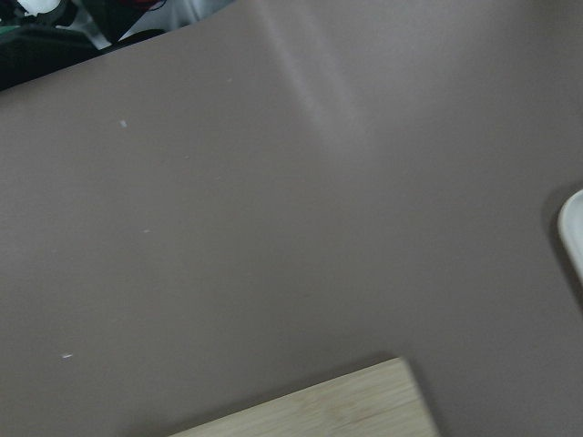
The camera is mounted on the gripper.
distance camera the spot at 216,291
approx. 37.6 cm

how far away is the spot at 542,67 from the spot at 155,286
approx. 40.9 cm

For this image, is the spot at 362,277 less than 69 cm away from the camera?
yes

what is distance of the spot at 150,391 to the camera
approx. 36.4 cm

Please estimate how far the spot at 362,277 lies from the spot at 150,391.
approx. 20.7 cm

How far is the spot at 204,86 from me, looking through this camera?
approx. 41.4 cm

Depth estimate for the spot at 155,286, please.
approx. 38.0 cm

